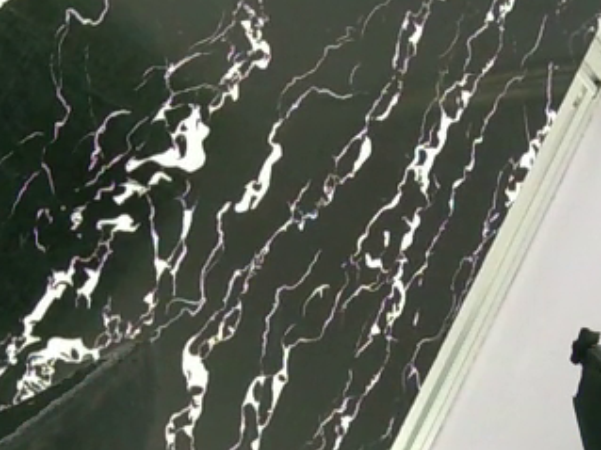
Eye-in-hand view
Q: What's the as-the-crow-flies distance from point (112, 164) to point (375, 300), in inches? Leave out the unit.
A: 8.4
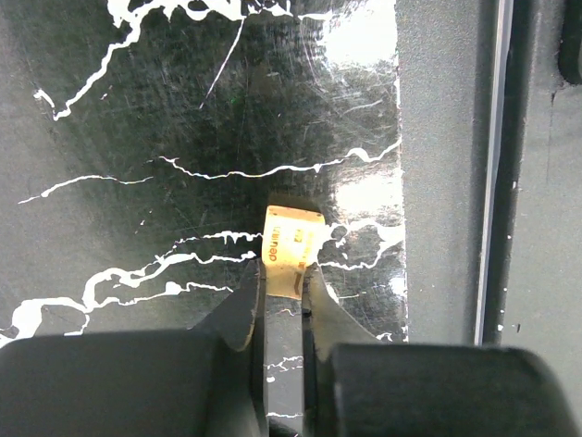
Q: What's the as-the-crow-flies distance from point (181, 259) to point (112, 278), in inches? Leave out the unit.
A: 1.3
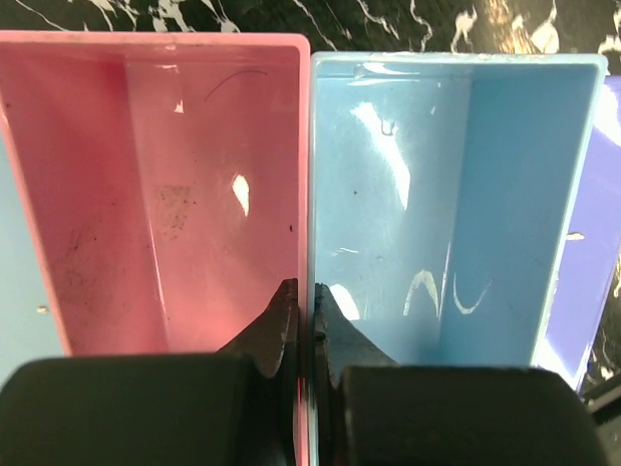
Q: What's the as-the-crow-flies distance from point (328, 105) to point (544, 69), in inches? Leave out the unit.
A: 3.0
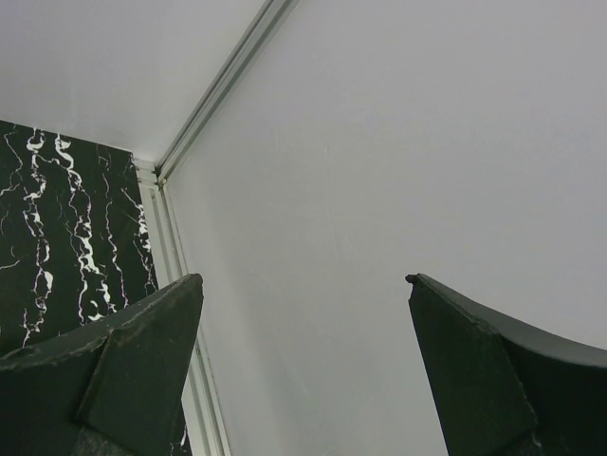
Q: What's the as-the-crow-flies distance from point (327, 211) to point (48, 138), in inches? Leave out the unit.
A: 19.5
